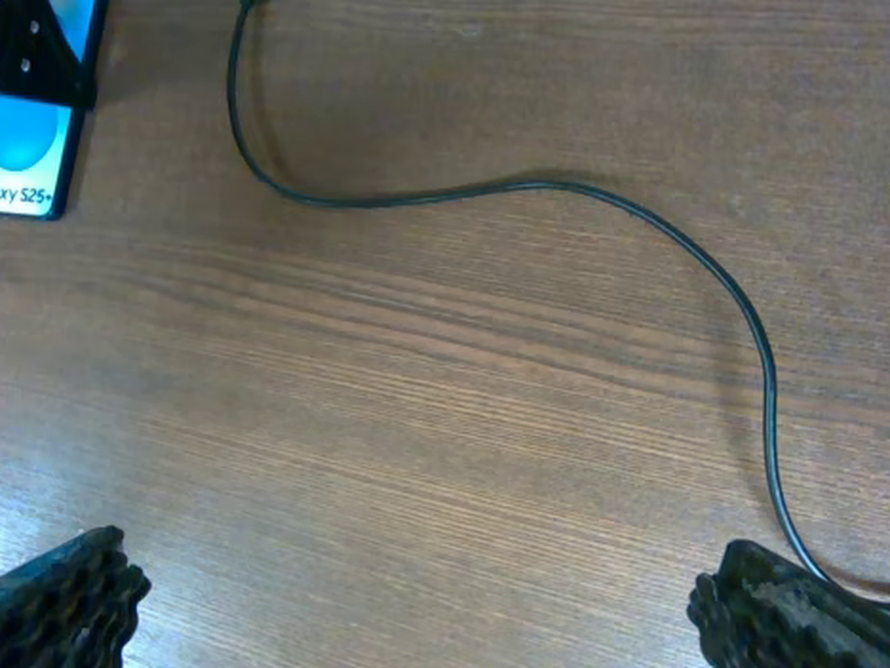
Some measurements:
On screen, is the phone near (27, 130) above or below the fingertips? In the image, the phone near (27, 130) is above the fingertips.
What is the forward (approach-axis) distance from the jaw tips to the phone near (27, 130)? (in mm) I'd say 326 mm.
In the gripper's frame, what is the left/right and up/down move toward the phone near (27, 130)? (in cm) You'd move 25.0 cm to the left and 3.2 cm up.
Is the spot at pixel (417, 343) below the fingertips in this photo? No.
